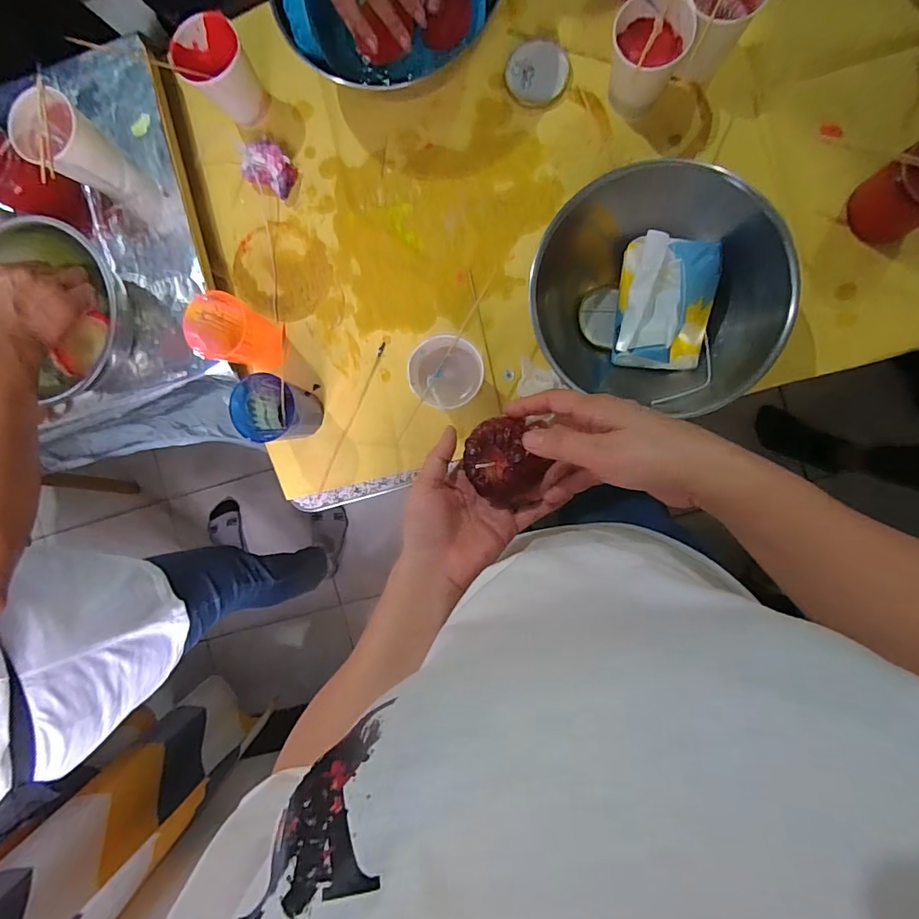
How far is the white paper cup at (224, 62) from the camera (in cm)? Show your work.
Edges: (193, 14), (250, 128)
Physical size ≈ 14.1 cm
Size in the image = √((250 - 193)² + (128 - 14)²) = 127 px
Focal length ≈ 490 px
Distance from the camera = focal length · physical size / size in the image = 490 · 14.1 / 127 = 54.4 cm
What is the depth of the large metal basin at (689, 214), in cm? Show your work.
Edges: (528, 289), (799, 289)
Physical size ≈ 27.8 cm
Size in the image = 799 - 528 = 271 px
Distance from the camera = focal length · physical size / size in the image = 490 · 27.8 / 271 = 50.3 cm
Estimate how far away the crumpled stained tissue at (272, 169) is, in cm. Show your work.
Edges: (242, 151), (297, 180)
Physical size ≈ 7.3 cm
Size in the image = √((297 - 242)² + (180 - 151)²) = 62 px
Distance from the camera = focal length · physical size / size in the image = 490 · 7.3 / 62 = 57.7 cm
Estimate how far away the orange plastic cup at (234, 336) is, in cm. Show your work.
Edges: (183, 318), (285, 344)
Physical size ≈ 12.2 cm
Size in the image = √((285 - 183)² + (344 - 318)²) = 105 px
Distance from the camera = focal length · physical size / size in the image = 490 · 12.2 / 105 = 56.9 cm
